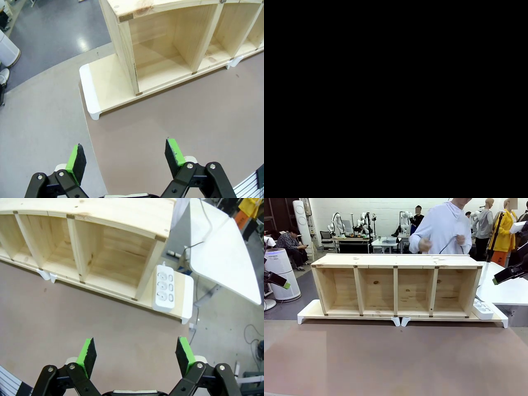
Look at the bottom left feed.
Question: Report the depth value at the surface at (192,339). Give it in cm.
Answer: 155.3 cm

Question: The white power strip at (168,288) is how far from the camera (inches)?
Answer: 20.3 in

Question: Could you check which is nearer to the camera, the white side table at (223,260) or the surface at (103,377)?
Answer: the surface at (103,377)

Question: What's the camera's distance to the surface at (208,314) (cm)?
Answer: 173.2 cm

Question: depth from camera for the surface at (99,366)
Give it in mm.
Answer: 446 mm

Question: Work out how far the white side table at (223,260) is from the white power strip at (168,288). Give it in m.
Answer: 0.603 m

